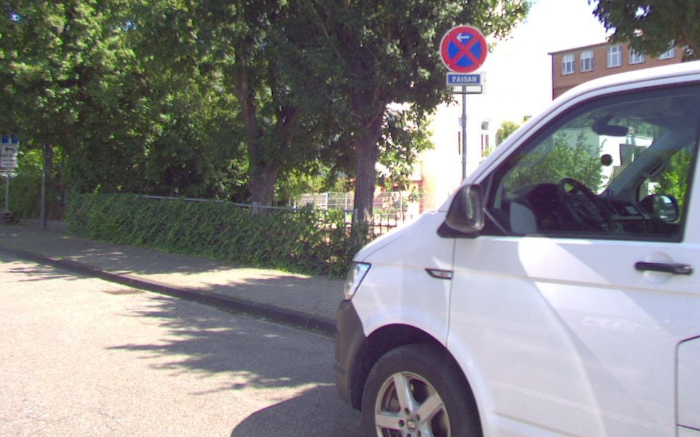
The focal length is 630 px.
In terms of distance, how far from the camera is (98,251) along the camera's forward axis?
1503 centimetres

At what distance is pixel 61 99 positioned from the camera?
1493 centimetres

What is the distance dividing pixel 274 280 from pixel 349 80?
11.1 feet

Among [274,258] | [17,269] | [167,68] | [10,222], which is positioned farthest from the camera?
[10,222]

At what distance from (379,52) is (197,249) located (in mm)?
5059

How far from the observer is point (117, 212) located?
17.3 metres

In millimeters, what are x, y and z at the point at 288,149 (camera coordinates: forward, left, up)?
(12660, 1226, 1370)

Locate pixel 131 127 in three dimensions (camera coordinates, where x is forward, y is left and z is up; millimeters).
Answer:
(16545, 5578, 2293)

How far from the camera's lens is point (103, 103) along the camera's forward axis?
15.2 m

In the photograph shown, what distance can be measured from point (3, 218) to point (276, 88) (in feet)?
44.8

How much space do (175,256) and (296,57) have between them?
4.41m

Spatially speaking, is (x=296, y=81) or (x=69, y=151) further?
(x=69, y=151)

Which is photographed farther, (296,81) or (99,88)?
(99,88)

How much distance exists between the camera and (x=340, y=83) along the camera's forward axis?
10023 mm

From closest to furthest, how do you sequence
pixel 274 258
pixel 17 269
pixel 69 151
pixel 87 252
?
pixel 274 258 < pixel 17 269 < pixel 87 252 < pixel 69 151

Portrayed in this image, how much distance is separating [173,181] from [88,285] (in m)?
6.05

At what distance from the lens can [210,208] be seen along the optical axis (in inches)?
723

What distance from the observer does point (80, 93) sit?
16.9m

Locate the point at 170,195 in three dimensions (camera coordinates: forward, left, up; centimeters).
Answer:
(1835, 503, 68)

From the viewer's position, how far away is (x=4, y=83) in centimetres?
1514

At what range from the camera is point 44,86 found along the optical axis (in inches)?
562

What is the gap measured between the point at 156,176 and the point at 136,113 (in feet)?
6.11

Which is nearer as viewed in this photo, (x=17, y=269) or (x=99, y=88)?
(x=17, y=269)
